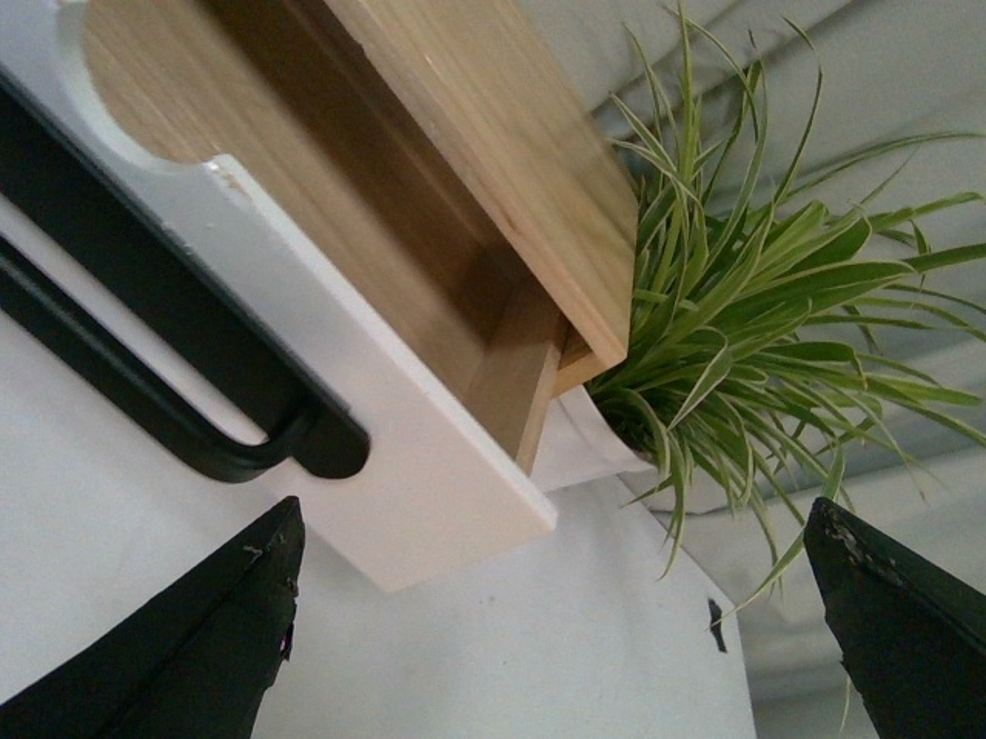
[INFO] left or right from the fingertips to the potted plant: right
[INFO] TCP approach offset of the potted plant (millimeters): 292
